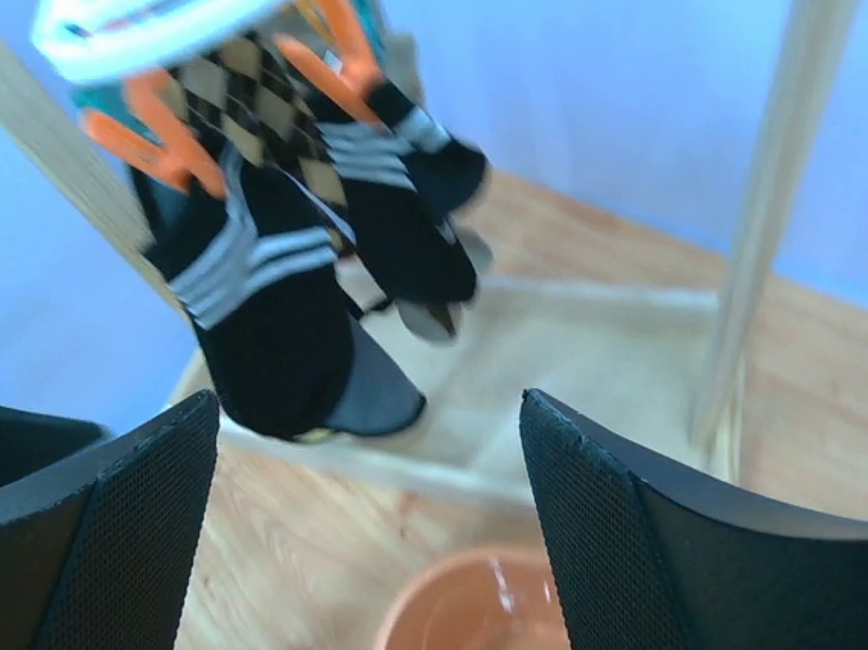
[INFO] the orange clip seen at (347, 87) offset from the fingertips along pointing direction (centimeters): 14.2
